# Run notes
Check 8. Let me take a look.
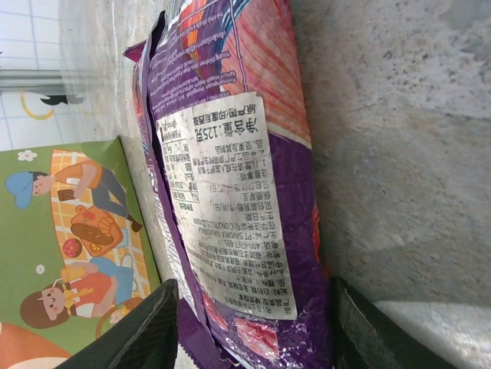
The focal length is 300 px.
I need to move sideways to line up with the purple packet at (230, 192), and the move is 0.3 inches left.
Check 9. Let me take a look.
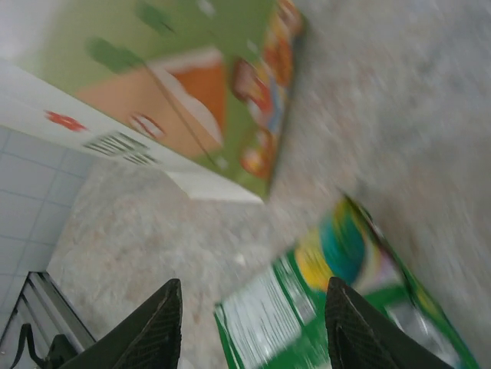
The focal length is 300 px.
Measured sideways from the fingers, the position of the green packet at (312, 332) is 1.4 inches right.
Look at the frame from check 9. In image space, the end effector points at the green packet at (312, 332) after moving down.
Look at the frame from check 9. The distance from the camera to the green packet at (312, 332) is 7.3 inches.
